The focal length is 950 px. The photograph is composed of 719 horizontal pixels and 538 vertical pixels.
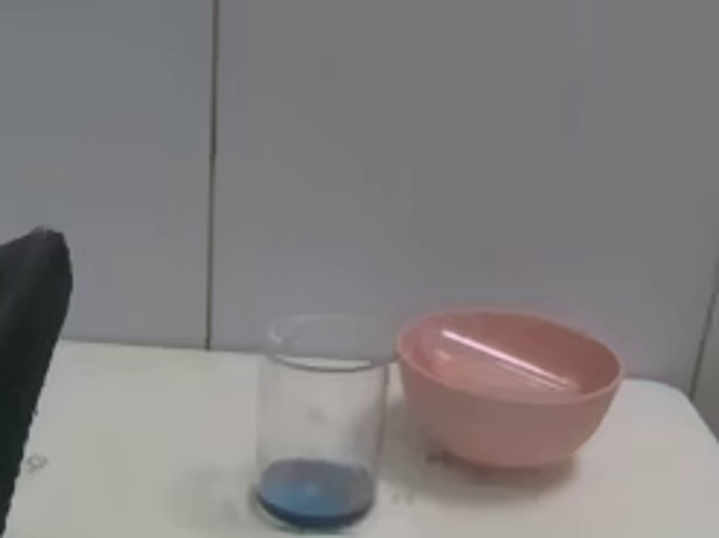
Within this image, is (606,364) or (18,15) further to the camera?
(18,15)

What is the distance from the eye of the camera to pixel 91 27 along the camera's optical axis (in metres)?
0.691

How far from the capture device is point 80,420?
2.128ft

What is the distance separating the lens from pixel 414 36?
27.26 inches

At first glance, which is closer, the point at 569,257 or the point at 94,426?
the point at 94,426

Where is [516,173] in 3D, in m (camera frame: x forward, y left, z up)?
(0.725, -0.119, 0.072)

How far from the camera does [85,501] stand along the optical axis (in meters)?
0.552

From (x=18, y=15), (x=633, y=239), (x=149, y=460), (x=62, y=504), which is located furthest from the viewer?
(x=633, y=239)

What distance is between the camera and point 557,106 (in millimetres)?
708

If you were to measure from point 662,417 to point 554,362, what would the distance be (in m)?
0.107

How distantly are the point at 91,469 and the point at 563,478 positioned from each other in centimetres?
30.5

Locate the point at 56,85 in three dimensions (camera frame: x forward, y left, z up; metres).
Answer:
(0.705, 0.225, 0.136)

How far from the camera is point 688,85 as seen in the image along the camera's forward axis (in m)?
0.703

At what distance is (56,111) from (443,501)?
0.405 meters

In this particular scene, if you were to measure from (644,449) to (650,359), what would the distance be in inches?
4.94

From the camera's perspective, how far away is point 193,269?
2.470ft

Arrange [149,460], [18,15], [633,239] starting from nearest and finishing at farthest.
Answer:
[149,460] → [18,15] → [633,239]

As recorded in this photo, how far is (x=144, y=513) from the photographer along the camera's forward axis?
21.51 inches

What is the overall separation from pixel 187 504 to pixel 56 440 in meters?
0.118

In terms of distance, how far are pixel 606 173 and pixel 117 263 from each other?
0.387m

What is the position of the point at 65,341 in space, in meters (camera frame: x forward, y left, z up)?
(0.768, 0.241, -0.060)

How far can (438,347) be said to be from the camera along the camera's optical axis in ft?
2.235

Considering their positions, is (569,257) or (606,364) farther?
(569,257)
